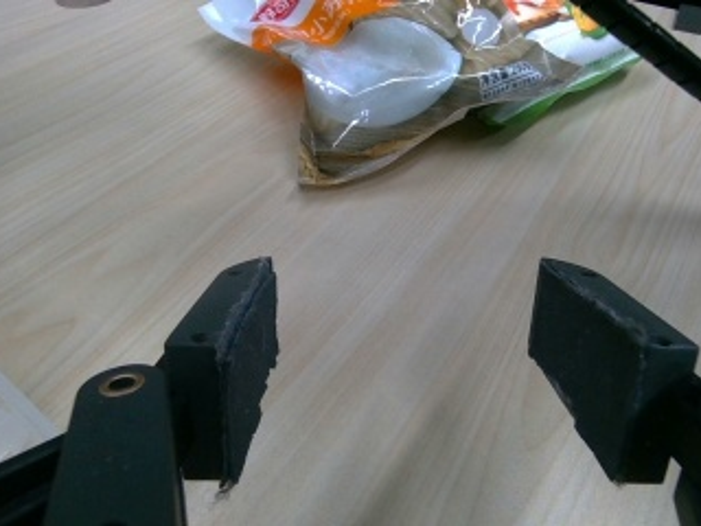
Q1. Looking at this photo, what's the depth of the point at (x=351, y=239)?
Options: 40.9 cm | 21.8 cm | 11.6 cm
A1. 21.8 cm

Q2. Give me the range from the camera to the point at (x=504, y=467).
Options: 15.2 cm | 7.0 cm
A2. 15.2 cm

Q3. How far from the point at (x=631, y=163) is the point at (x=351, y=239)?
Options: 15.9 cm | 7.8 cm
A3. 15.9 cm

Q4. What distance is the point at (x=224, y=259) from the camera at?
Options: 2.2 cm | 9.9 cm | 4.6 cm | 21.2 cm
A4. 21.2 cm

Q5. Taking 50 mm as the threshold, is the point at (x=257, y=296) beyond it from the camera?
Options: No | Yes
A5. Yes

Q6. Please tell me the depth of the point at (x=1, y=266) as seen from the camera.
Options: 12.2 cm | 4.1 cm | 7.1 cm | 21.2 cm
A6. 21.2 cm

